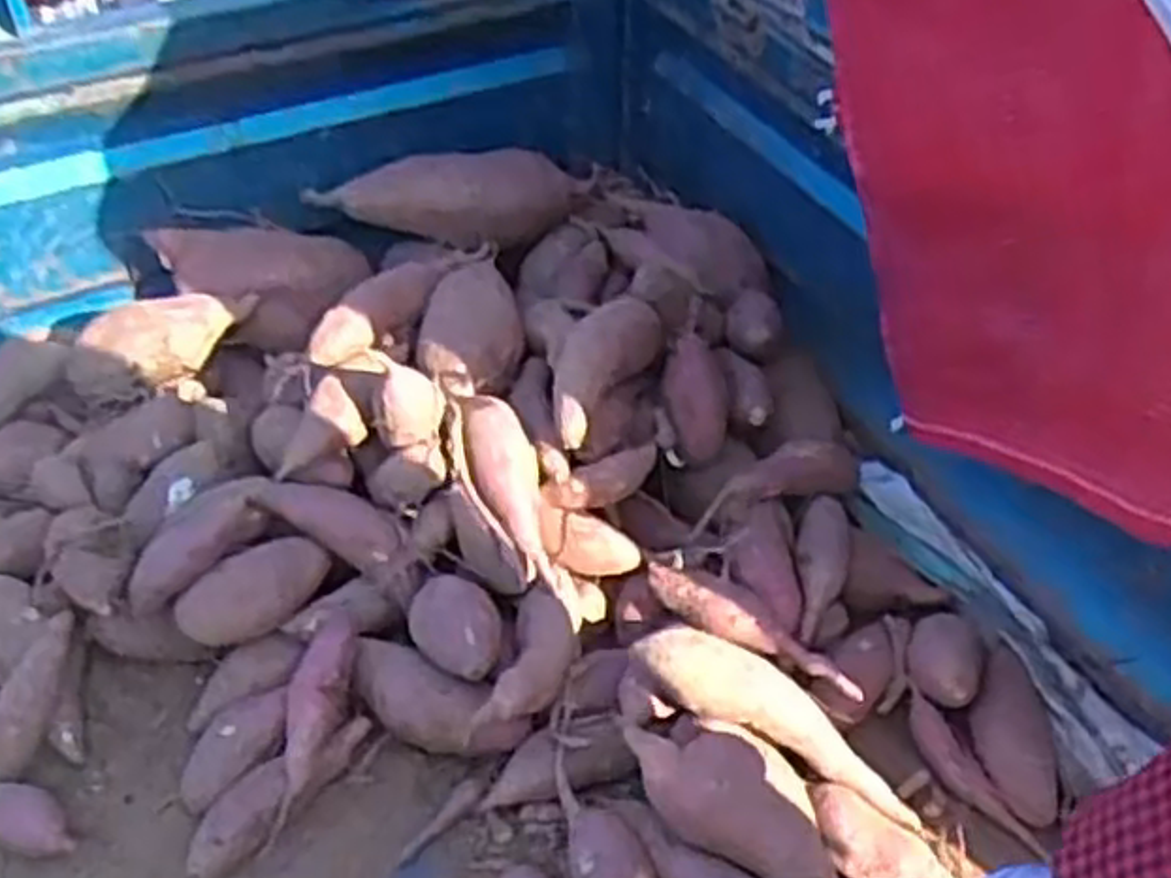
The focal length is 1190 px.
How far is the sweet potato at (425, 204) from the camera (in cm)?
98.0
